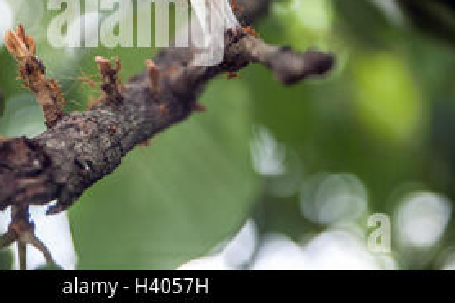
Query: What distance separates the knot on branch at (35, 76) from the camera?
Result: 22.7 cm
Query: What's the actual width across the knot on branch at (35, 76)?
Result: 0.6 cm
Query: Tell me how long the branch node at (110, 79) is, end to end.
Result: 1.1 cm
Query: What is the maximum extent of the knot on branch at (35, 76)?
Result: 2.3 cm
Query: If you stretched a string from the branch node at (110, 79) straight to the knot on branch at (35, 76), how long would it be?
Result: 2.1 cm
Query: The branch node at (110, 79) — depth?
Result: 23.9 cm
